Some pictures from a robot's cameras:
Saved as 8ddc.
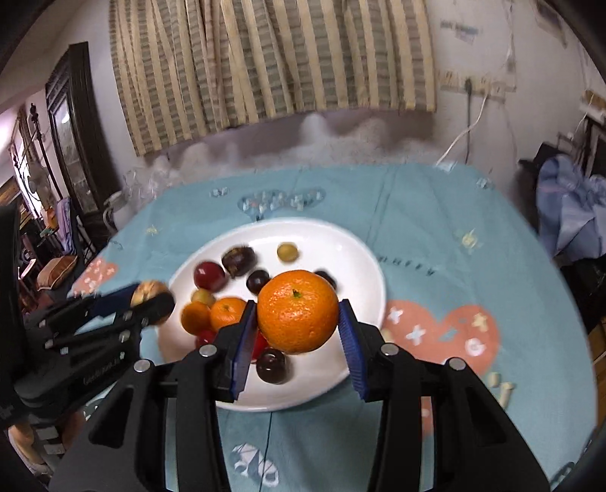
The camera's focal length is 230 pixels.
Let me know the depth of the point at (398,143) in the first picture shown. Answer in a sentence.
I'd estimate 84.5 cm.
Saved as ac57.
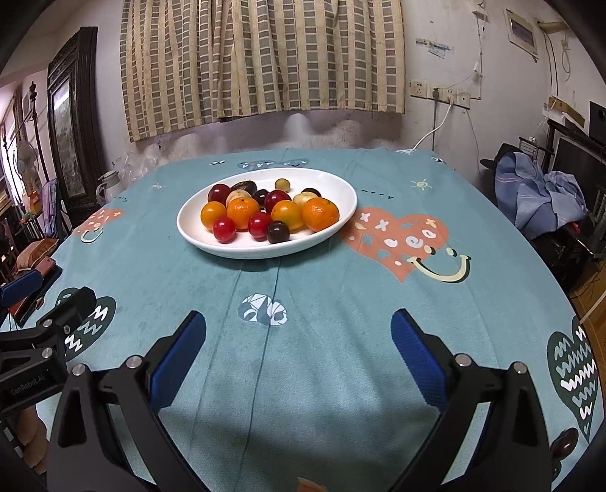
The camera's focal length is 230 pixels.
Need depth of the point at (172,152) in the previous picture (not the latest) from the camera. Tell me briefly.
Maybe 105.2 cm.
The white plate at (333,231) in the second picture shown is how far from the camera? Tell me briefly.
Somewhere near 24.7 cm.
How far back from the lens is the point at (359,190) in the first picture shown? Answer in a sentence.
It's about 41.3 cm away.
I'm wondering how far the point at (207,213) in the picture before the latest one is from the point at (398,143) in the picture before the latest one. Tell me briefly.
Approximately 80.8 cm.
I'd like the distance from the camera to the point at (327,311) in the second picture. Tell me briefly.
19.7 cm from the camera.
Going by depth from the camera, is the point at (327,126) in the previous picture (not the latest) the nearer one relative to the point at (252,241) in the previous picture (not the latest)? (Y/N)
N.
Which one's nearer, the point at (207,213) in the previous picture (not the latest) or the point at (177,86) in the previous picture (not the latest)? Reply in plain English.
Going with the point at (207,213) in the previous picture (not the latest).
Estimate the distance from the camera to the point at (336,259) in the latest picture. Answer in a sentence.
The camera is 25.2 cm from the point at (336,259) in the latest picture.
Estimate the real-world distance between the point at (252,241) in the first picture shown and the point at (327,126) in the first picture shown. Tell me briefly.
Just about 75.4 cm.
